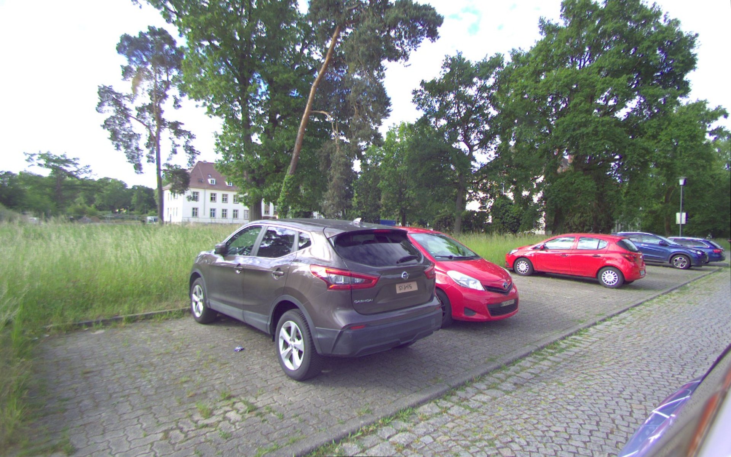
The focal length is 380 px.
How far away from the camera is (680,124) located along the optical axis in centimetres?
3349

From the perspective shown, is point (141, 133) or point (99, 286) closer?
point (99, 286)

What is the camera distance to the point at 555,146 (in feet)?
132

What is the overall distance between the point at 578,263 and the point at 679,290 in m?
2.52

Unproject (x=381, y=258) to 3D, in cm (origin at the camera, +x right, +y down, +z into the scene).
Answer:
(22, 35, 404)

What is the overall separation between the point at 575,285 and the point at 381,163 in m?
44.4

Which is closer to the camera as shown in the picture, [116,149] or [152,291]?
[152,291]

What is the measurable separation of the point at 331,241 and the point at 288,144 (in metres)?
26.3

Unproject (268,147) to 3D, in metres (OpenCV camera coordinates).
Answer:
(-7.38, -5.87, 30.22)

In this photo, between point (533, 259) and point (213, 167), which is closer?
point (533, 259)

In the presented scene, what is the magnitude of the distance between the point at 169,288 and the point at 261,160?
23.4m

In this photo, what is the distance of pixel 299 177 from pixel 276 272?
27.0 meters

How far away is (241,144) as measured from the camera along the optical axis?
29.8m

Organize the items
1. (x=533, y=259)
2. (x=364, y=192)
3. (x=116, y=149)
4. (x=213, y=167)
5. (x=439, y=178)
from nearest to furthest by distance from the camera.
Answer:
(x=533, y=259) → (x=213, y=167) → (x=439, y=178) → (x=116, y=149) → (x=364, y=192)

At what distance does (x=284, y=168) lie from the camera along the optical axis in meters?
30.4

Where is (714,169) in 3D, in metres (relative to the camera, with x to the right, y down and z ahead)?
(53.33, -7.98, 56.95)

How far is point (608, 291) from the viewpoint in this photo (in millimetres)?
9891

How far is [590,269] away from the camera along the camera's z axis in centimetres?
1112

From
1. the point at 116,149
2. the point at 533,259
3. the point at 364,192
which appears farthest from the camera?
the point at 364,192

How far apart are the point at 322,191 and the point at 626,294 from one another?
82.1 feet

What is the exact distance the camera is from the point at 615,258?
10.6 m

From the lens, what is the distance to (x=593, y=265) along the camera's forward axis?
11.0 m

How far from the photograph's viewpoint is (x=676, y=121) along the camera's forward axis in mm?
34012
